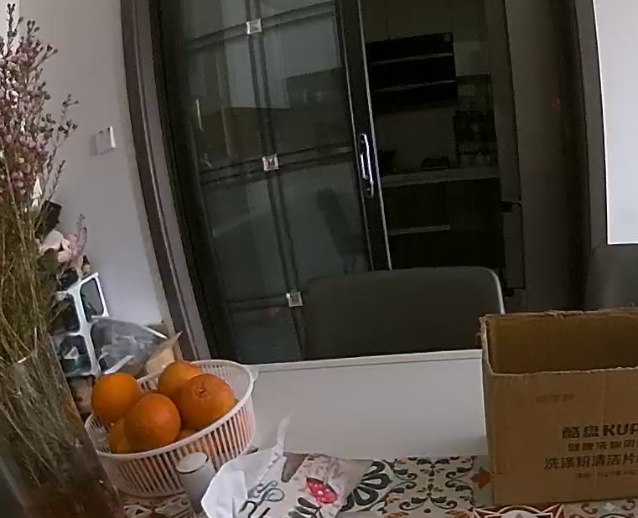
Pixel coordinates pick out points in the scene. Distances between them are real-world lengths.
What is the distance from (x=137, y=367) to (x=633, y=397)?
1.731 metres

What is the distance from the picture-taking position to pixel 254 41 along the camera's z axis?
5.676 feet

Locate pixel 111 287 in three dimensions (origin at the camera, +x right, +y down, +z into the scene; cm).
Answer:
(-84.9, 7.3, 199.0)

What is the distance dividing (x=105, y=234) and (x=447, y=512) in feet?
5.977

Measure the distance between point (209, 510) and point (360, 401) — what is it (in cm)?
35.9

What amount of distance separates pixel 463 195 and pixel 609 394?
3.151 m

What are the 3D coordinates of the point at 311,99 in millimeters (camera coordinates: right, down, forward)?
(-47, -551, 1729)

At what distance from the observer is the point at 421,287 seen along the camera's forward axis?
89.8 cm

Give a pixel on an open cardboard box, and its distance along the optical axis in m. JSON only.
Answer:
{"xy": [606, 424], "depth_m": 0.388}

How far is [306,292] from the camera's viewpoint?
98.3 centimetres

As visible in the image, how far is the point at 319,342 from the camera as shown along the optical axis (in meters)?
0.948

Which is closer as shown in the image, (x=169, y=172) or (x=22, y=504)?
(x=22, y=504)

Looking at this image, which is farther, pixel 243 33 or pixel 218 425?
pixel 243 33

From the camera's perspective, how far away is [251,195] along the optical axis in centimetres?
187.6

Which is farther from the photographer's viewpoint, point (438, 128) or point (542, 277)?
point (438, 128)

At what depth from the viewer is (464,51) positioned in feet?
10.584

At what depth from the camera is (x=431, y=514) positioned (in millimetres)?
457

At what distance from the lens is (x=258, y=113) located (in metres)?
1.792
